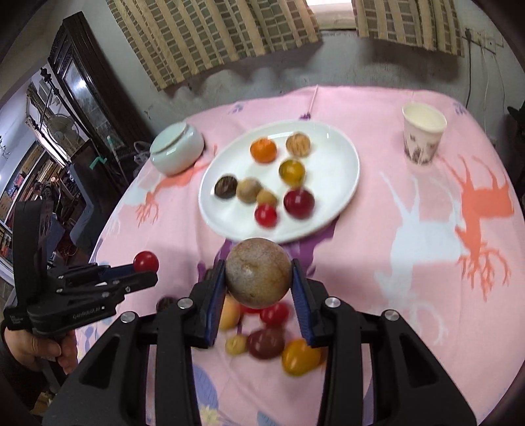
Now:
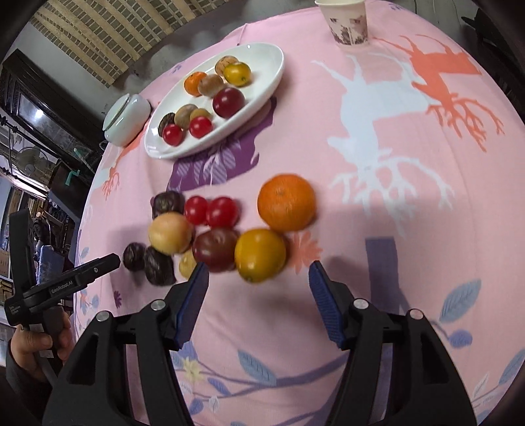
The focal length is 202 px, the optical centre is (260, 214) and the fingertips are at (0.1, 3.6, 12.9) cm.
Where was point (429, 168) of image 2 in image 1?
[438, 314]
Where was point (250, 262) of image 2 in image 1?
[292, 362]
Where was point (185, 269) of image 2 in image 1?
[233, 350]
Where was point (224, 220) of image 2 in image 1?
[277, 321]
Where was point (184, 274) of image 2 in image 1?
[229, 352]
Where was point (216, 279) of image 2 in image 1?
[258, 363]
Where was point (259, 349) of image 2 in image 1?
[278, 414]
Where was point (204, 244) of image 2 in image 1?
[258, 340]
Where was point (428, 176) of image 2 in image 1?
[435, 321]
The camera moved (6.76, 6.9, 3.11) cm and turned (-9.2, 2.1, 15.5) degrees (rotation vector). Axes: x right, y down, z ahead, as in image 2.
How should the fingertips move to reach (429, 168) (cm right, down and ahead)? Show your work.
Match in image 1: (438, 314)
Lens distortion: too large to triangulate
Depth by eye ≈ 12.0 cm
Right of the camera ≈ 14.0 cm
Down from the camera ≈ -3.8 cm
Offset = (right, down, depth) − fingertips = (14.0, -3.8, 12.0) − (0.1, 3.6, 12.9) = (13.9, -7.4, -0.9) cm
Between the fingers? no
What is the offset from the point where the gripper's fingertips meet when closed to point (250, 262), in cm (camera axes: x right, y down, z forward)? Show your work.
Match in image 1: (292, 362)
Lens distortion: too large to triangulate
Depth by eye ≈ 13.6 cm
Right of the camera = (x − centre x) × depth / focal length = (250 − 260) × 13.6 / 202 = -0.7 cm
Down from the camera = (y − centre y) × depth / focal length = (262 − 214) × 13.6 / 202 = 3.2 cm
Offset = (right, down, depth) − fingertips = (-0.7, 3.2, 13.6) − (0.1, 3.6, 12.9) = (-0.8, -0.4, 0.7) cm
Between the fingers? maybe
